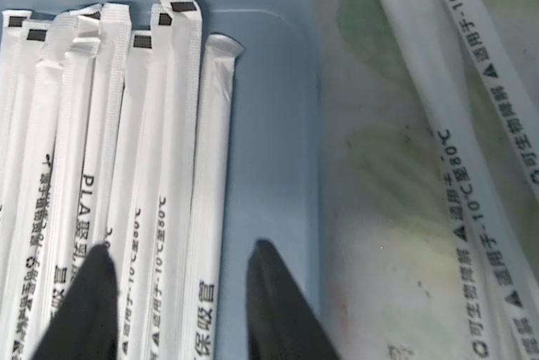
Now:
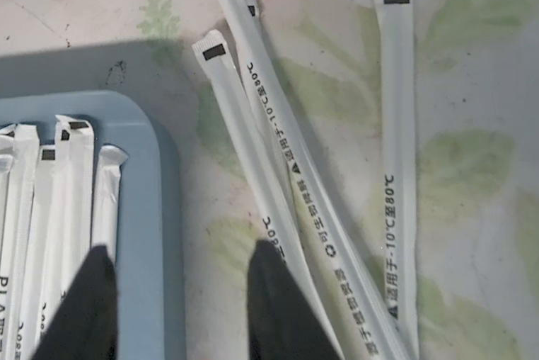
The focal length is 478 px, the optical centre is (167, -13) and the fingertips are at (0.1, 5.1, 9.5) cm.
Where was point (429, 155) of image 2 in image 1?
out of view
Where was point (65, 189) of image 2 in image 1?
[164, 81]
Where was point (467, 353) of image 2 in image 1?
out of view
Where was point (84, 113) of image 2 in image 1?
out of view
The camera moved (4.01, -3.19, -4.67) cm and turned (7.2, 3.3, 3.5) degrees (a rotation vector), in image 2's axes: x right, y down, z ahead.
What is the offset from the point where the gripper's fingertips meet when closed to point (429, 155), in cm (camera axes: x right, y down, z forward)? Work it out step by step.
Match in image 1: out of view, so can't triangulate
Depth by eye ≈ 19.1 cm
Right of the camera ≈ 10.5 cm
Down from the camera ≈ 6.2 cm
From the fingertips = (right, down, depth) - fingertips = (10.5, 6.2, 19.1) - (0.1, 5.1, 9.5) = (10.4, 1.1, 9.6) cm
Between the fingers? no
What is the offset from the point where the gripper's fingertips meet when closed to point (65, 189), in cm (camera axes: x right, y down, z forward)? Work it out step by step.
Match in image 1: (164, 81)
Lens distortion: small
With the camera's turn undone = (164, 81) rotated by (-7.2, -3.3, -3.5) degrees = (144, 146)
Parallax in x = 144 - 65 = 79 px
Pixels from centre = 144 - 167 = -23 px
Depth = (focal length · move right - pixels from centre · move ahead) / parallax = (478 · 4.01 - (-23) · (-4.67)) / 79 = (1916.78 - 107.41) / 79 = 1809.37 / 79 = 22.9 cm
Right of the camera ≈ -4.9 cm
Down from the camera ≈ 9.0 cm
From the fingertips = (right, down, depth) - fingertips = (-4.9, 9.0, 22.9) - (0.1, 5.1, 9.5) = (-5.0, 3.9, 13.4) cm
Between the fingers? no
